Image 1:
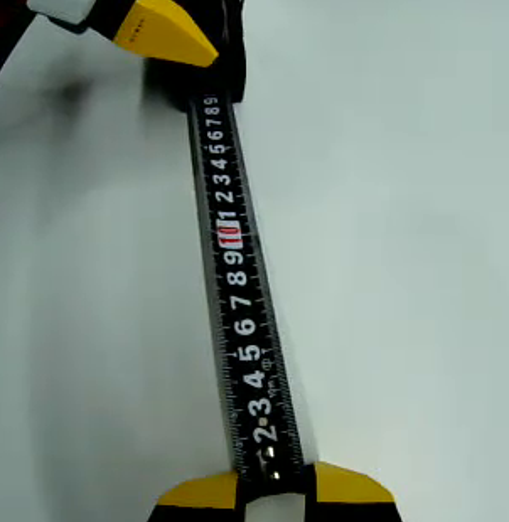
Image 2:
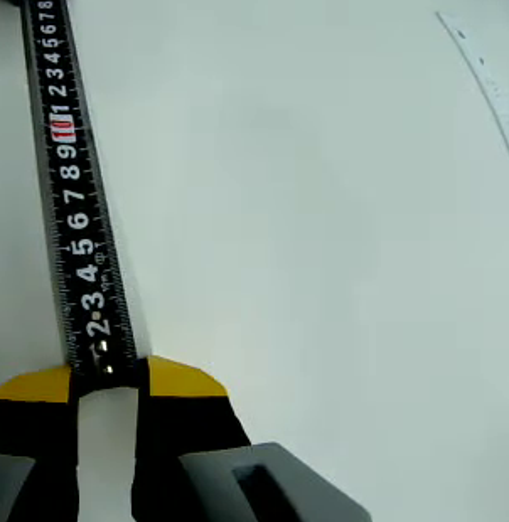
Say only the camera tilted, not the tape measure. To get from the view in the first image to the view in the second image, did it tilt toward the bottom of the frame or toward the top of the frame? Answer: toward the bottom of the frame
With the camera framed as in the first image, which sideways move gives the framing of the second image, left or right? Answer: right
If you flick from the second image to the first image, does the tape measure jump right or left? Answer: right
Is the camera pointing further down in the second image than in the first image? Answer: yes
